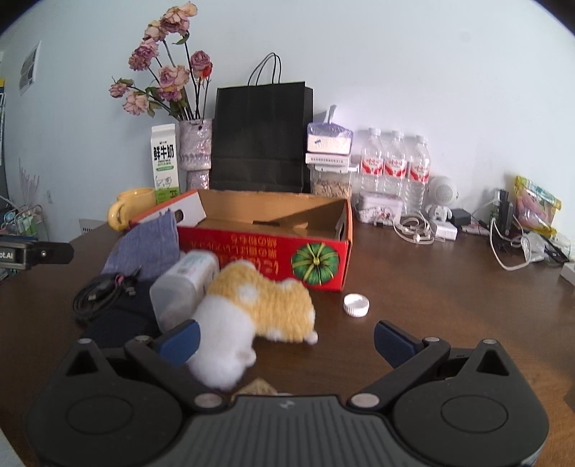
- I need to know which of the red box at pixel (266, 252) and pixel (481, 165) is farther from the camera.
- The farther one is pixel (481, 165).
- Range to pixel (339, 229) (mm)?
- That's 488 millimeters.
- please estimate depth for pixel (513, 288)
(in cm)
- Maybe 34.8 centimeters.
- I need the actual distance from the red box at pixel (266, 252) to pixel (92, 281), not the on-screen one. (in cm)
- approx 25.1 centimeters
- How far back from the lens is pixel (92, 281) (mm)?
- Approximately 299 millimeters.
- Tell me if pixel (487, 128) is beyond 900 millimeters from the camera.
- No
